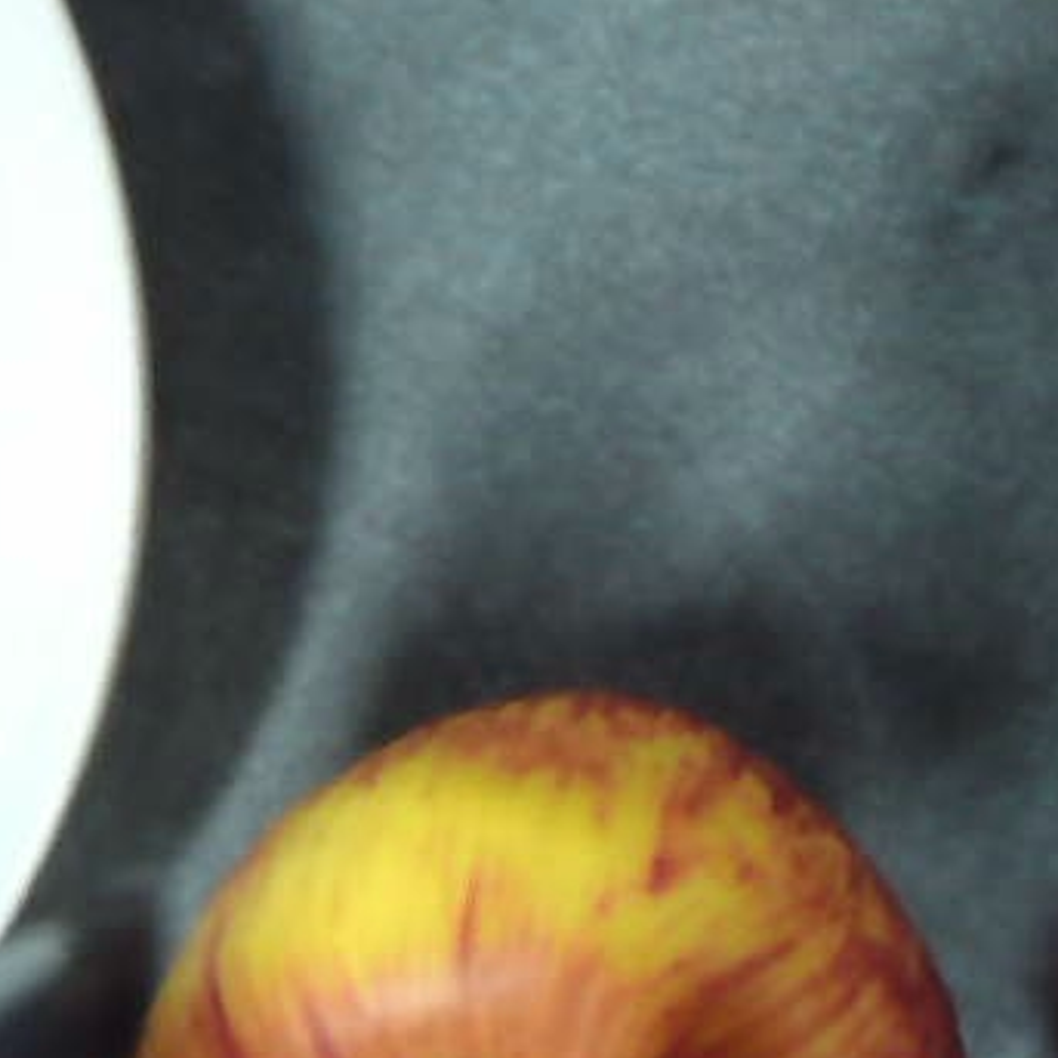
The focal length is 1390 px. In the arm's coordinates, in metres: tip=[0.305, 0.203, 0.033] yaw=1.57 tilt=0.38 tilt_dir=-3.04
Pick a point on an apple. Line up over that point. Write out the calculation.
Apple: pixel (556, 1010)
Where the gripper would land: (603, 921)
Error right in the image ≈ -0.002 m
Error up in the image ≈ 0.001 m
Image right, in the arm's axes = (cos(yaw), sin(yaw)) = (cos(1.57), sin(1.57)) = (0.001, 1.000)
Image up, in the arm's axes = (-sin(yaw), cos(yaw)) = (-1.000, 0.001)
Move = error right · image right + error up · image up = -0.002 · (0.001, 1.000) + 0.001 · (-1.000, 0.001) = (-0.001, -0.002) m
Goal = tip + move = (0.305, 0.203) + (-0.001, -0.002) = (0.304, 0.201) m
Length of the move = √((-0.001)² + (-0.002)²) = 0.002 m
Lined up before moving (within 0.02 m)? 0.002 < 0.02, so yes
